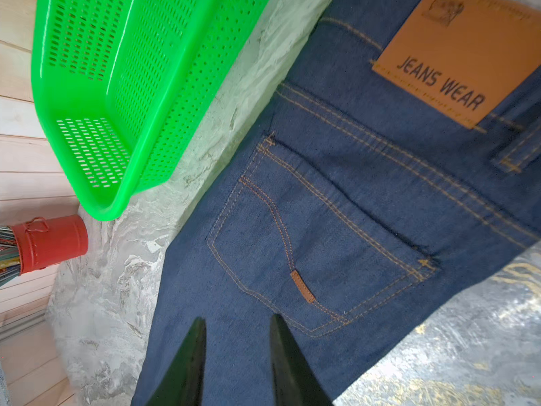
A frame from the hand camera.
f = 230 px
Input: Does the surface at (311,269) appear closer to the camera than the surface at (410,303) in this picture?
Output: no
Input: What distance separates the back pocket at (312,246) from the camera?
Output: 20.6 cm
Input: Given the surface at (339,333) and the surface at (226,320), return the one closer to the camera.
Output: the surface at (339,333)
Input: camera to the surface at (322,115) distance pls
Output: 18.2 cm
